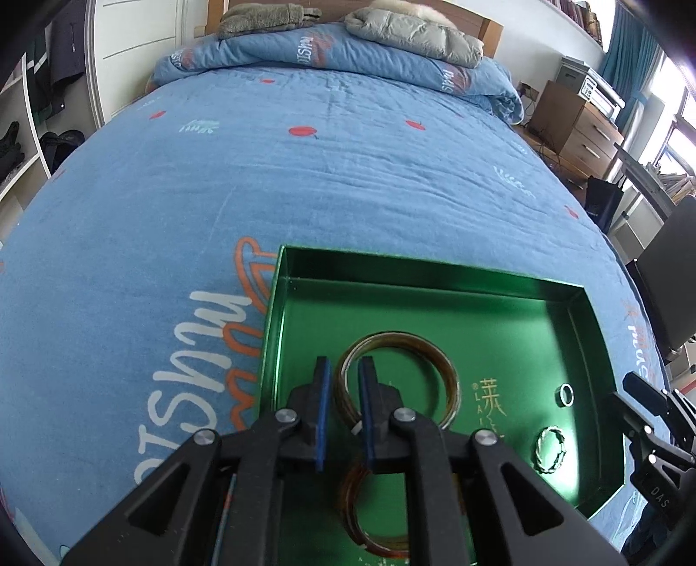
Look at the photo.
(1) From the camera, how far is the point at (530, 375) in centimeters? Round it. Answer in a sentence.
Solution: In this image, the depth of the point at (530, 375) is roughly 17 centimeters.
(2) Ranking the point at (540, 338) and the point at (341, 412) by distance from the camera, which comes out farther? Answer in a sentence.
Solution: Between the point at (341, 412) and the point at (540, 338), the one that lies farther from the camera is the point at (540, 338).
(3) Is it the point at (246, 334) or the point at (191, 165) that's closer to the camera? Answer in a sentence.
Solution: Between the point at (246, 334) and the point at (191, 165), the lens is nearest to the point at (246, 334).
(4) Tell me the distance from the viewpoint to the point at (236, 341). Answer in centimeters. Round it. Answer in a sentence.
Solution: The image puts the point at (236, 341) at a depth of 16 centimeters.
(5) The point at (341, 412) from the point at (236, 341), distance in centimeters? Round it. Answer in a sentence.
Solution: The actual distance between the point at (341, 412) and the point at (236, 341) is close to 8 centimeters.
